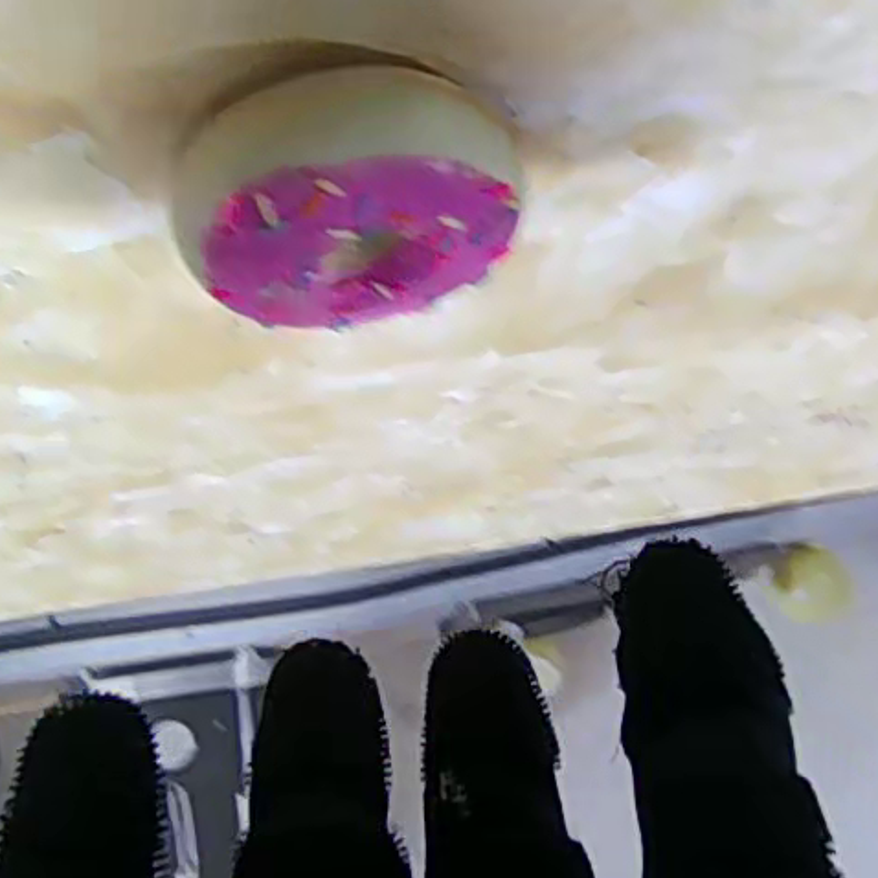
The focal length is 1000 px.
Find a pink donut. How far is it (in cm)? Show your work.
Position in the image: (353, 239)
Edges: (205, 261), (516, 223)
Size in the image = sqrt((516 - 205)**2 + (261 - 223)**2) = 313 px
Physical size ~ 5.3 cm
Depth = focal length * physical size / size in the image = 1000 * 5.3 / 313 = 16.9 cm
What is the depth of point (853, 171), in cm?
22.0
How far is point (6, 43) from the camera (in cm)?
14.2
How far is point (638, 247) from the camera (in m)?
0.232
